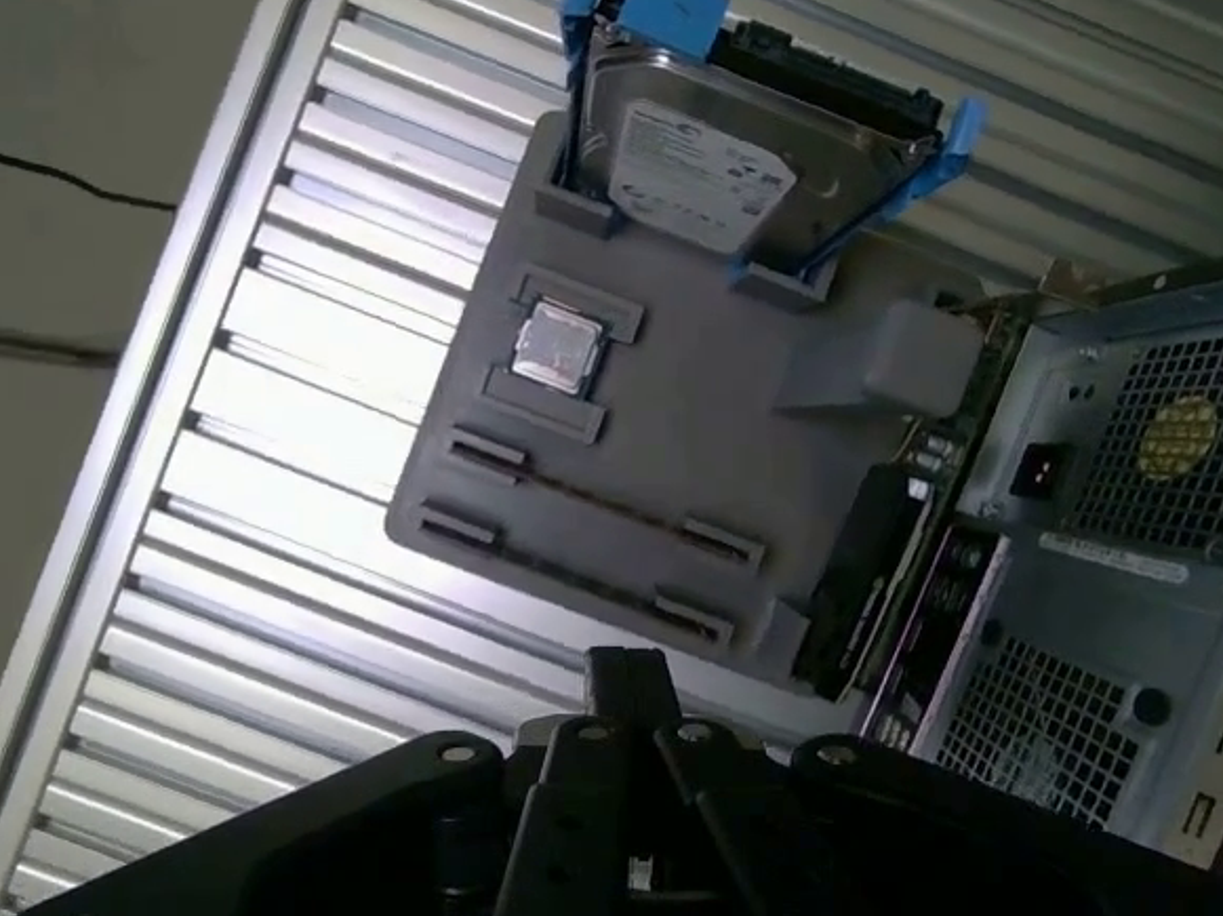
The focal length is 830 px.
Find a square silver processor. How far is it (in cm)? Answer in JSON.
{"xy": [556, 350], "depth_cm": 35.8}
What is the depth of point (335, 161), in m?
0.373
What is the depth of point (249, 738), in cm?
38.2
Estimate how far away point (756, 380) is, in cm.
37.1
